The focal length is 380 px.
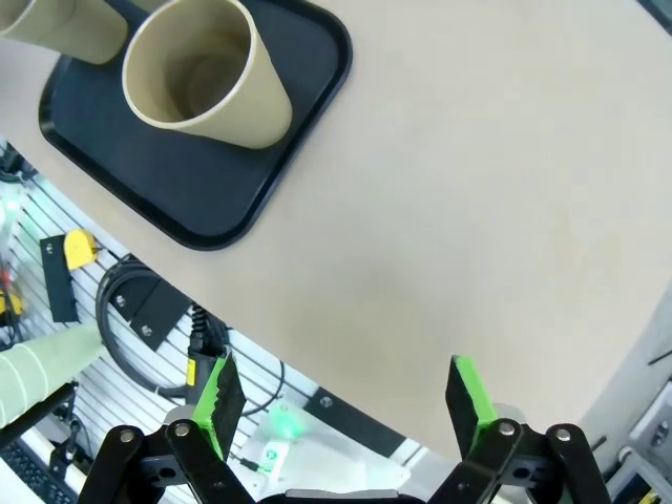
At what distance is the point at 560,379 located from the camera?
355 millimetres

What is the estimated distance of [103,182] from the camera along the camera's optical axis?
1.117ft

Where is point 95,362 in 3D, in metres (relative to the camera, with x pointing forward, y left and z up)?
(0.549, 0.428, -0.176)

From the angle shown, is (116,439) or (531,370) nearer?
(116,439)

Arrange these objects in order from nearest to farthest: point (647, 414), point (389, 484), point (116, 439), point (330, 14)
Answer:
point (116, 439), point (330, 14), point (389, 484), point (647, 414)

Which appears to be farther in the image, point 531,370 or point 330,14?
point 531,370

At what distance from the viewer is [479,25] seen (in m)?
0.309

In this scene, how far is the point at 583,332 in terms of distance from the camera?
0.346 m

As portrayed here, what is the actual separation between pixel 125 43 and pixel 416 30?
31.3 centimetres

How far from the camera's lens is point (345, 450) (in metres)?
0.510

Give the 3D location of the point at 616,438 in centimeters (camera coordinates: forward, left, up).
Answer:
(124.4, -122.1, -78.5)

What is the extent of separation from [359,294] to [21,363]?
447 millimetres

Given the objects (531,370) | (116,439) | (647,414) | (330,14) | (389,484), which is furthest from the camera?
(647,414)

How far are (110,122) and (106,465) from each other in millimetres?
382

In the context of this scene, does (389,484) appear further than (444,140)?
Yes

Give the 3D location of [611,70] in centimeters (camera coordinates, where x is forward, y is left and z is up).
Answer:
(30.2, -29.3, 20.7)

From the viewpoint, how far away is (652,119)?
0.305 meters

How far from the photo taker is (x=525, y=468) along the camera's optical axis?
0.089 meters

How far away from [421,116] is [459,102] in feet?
0.130

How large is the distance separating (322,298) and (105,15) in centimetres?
37.1

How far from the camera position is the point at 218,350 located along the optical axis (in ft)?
1.643

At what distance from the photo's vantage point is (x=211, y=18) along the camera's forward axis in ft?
0.667

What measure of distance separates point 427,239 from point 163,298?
379 millimetres
